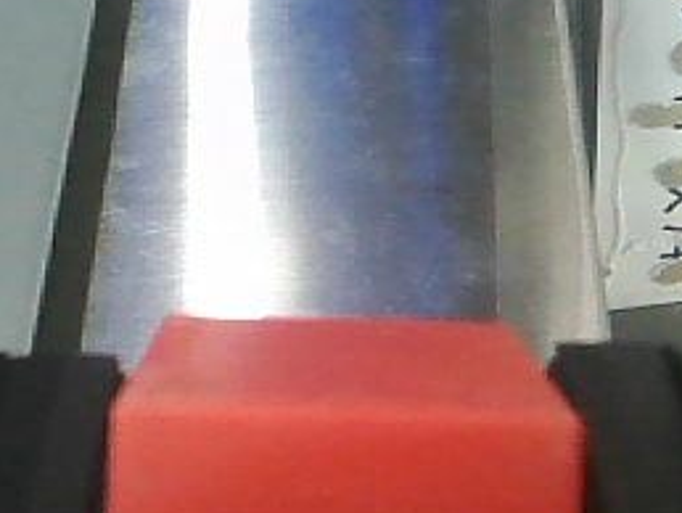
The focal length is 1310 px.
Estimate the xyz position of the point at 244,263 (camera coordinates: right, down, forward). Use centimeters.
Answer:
(-2.4, 0.2, 33.5)

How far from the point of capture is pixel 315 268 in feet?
1.090

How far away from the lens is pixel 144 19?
0.385 metres

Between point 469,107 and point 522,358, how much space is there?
24.9 cm

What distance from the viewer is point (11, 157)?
355 mm

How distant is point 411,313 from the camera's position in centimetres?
32.4

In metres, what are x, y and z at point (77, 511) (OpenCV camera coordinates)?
(-0.018, 0.017, 0.094)

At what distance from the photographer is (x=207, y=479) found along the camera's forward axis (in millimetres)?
94

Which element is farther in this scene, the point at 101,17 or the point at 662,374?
the point at 101,17

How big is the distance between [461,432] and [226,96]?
0.920 feet

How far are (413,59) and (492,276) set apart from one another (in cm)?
7.4

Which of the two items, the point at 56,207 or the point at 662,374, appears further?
the point at 56,207

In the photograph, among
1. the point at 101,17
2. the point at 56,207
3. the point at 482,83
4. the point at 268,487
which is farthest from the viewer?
the point at 101,17

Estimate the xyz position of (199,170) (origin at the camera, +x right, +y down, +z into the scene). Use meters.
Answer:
(-0.038, -0.023, 0.352)

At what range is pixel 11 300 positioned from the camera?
13.04 inches

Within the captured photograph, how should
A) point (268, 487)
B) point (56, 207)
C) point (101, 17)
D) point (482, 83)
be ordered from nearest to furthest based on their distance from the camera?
point (268, 487) → point (56, 207) → point (482, 83) → point (101, 17)

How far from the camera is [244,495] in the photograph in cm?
9.4

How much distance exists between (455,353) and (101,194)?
0.253 m

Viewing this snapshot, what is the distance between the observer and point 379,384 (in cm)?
10.0

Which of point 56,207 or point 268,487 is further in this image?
point 56,207

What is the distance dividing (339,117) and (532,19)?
6.3cm

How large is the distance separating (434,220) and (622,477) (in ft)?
0.778

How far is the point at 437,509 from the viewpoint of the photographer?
95mm
